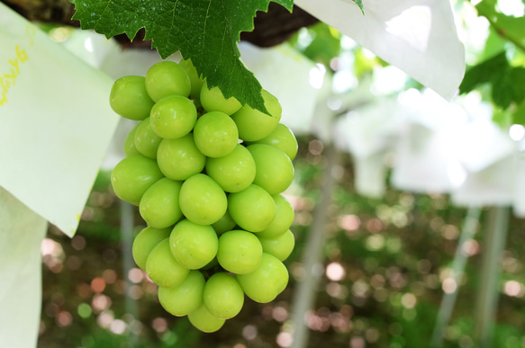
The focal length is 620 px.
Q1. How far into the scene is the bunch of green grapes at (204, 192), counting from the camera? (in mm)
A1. Roughly 411 mm

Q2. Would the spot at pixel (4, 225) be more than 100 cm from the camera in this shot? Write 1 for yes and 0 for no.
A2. 0

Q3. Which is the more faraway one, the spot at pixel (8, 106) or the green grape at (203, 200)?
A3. The spot at pixel (8, 106)

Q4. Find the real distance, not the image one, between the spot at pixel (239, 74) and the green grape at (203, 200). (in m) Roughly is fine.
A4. Roughly 0.09 m

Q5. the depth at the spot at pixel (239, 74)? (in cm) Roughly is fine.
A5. Roughly 41 cm

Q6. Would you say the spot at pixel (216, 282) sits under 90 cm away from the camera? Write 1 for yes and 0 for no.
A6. 1

